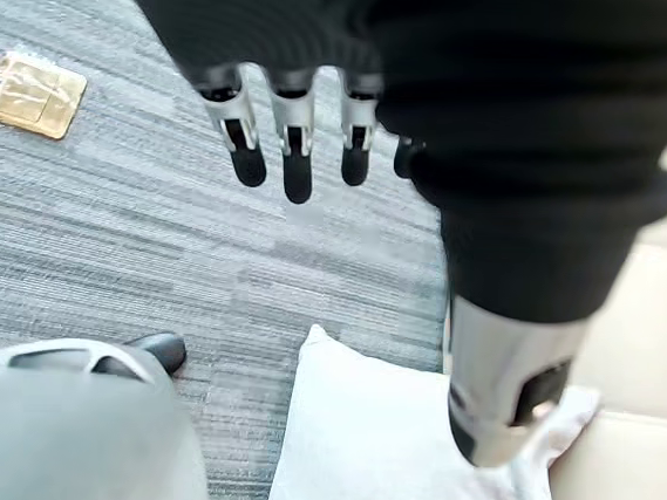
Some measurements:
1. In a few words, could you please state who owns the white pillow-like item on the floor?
The photo cannot show its owner.
2. How far back from the spot at (557, 333) is the spot at (184, 247) along the optical axis?
The spot at (184, 247) is 20.0 inches farther back.
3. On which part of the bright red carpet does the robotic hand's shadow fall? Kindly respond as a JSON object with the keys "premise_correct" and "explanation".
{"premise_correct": false, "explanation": "The carpet is not bright red; it is grey with a streaked pattern."}
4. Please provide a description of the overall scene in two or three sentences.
The photo looks down past a black and silver robotic hand towards a grey, streaked carpet. A gold-coloured, flat square item lies at the upper left, and a white, pillow-like item with a pointed corner is at the bottom. A smooth grey object with a pale frame is visible at the lower left, and a beige surface appears along the right side.
